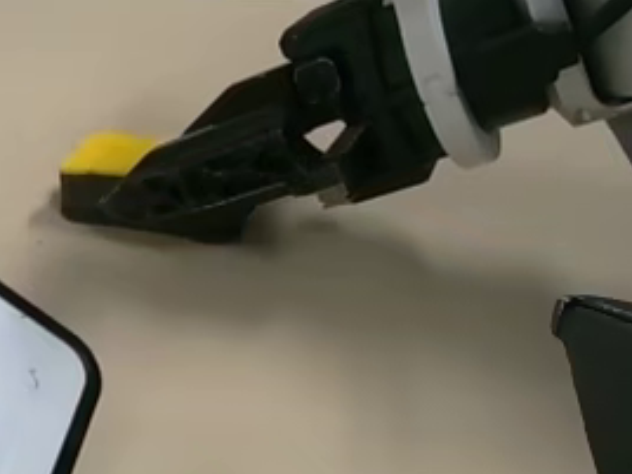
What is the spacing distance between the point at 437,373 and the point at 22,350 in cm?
12.0

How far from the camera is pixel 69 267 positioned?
30.9 centimetres

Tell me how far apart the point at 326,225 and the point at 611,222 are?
0.104m

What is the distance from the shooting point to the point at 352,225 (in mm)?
342

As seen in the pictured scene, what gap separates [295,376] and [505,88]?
0.333ft

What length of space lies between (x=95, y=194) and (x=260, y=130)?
0.076m

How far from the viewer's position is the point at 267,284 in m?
0.309

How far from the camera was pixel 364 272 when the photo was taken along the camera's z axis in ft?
1.044

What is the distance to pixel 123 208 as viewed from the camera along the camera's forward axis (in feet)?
1.049

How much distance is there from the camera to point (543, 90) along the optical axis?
0.274 m

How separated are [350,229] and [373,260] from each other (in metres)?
0.021

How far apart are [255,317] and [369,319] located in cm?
3.5

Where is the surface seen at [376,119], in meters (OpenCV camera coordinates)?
(0.017, -0.036, 0.288)

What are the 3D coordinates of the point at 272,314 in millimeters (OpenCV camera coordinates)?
(-14, 25, 294)

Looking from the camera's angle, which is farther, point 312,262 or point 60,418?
point 312,262

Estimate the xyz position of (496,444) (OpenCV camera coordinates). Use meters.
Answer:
(0.047, 0.055, 0.255)

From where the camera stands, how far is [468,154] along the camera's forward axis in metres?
0.285

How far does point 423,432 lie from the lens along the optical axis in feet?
0.843

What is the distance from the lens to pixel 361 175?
0.982ft
